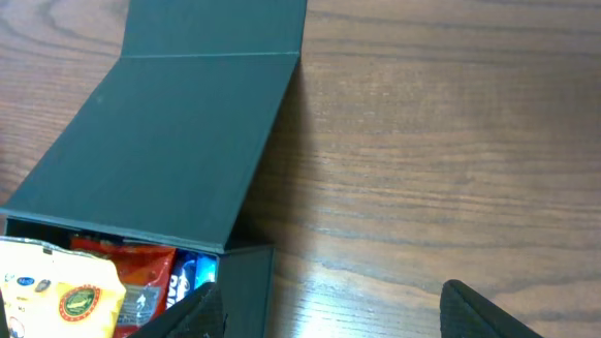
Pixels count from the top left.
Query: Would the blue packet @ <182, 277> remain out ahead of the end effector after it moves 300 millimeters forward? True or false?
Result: false
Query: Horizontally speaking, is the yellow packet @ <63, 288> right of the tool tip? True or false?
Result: false
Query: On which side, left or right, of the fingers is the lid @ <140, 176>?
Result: left
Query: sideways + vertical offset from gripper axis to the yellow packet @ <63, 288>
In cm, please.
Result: 18.8 centimeters to the left; 9.4 centimeters down
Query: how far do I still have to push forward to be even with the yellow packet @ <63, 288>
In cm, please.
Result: 11.0 centimeters
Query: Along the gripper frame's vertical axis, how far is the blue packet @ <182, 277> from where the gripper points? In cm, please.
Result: 10.5 centimeters down
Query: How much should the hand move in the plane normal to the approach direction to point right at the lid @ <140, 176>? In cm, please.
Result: 14.3 centimeters to the left; 2.9 centimeters down
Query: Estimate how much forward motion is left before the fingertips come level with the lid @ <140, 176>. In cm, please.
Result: 16.0 centimeters
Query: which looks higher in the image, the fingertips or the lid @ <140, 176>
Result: the lid @ <140, 176>
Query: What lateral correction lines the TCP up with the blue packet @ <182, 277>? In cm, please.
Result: 11.5 centimeters to the left
